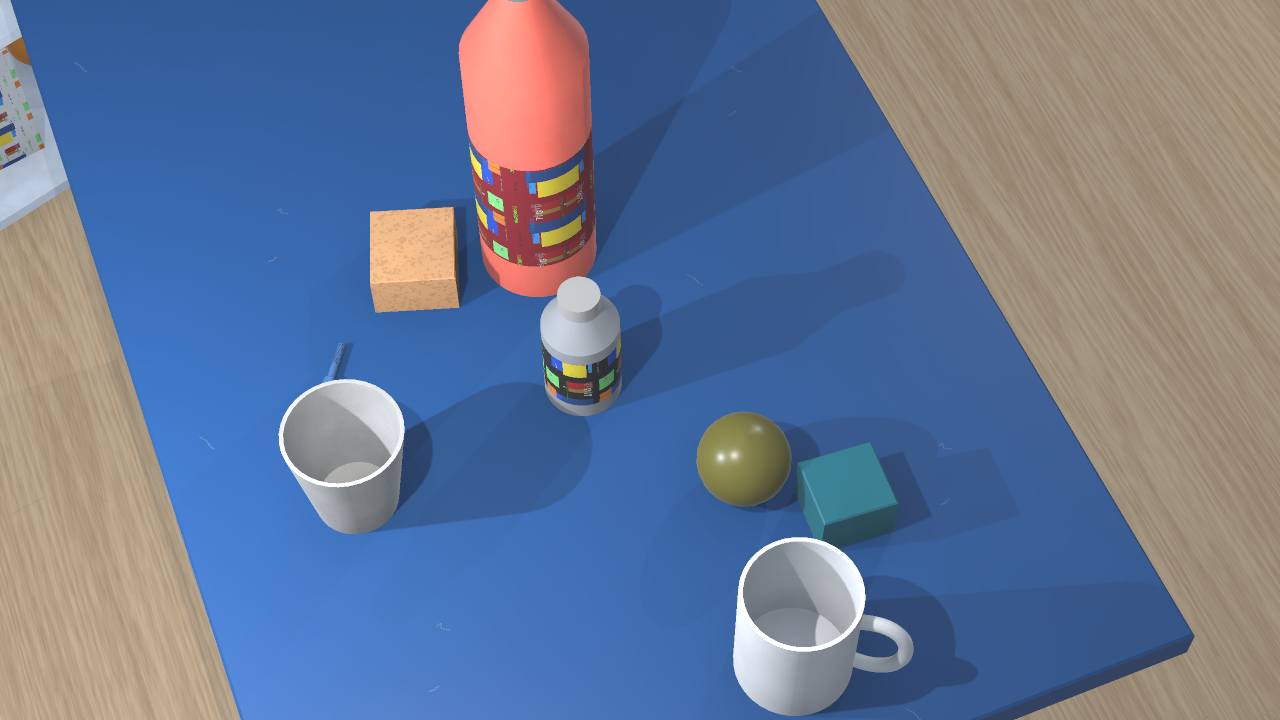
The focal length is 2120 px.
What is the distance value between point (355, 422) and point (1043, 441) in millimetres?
494

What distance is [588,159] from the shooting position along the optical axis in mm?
1508

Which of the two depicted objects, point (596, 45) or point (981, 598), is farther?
point (596, 45)

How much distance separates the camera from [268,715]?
141.9 cm

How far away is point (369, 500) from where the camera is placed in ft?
4.739

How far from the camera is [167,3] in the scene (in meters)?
1.764

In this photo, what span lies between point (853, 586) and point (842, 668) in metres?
0.055

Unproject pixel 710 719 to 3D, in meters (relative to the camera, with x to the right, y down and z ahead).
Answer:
(0.047, 0.241, 1.416)

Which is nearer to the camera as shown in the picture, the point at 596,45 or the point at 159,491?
the point at 596,45

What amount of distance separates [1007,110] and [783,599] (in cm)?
136.4

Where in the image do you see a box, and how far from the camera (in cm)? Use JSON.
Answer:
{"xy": [414, 259], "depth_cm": 157.3}

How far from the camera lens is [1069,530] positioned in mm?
1492

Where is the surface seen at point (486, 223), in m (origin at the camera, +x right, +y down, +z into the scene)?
(-0.113, -0.100, 1.552)

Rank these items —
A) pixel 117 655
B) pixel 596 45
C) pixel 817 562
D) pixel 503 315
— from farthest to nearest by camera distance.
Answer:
pixel 117 655, pixel 596 45, pixel 503 315, pixel 817 562

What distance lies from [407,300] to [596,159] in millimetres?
201

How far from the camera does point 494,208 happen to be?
1523 mm

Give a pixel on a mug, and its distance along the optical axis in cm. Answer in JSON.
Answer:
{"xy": [805, 613], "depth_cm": 145.4}

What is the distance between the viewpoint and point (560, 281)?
1.591 meters

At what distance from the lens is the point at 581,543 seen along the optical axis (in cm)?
148.9
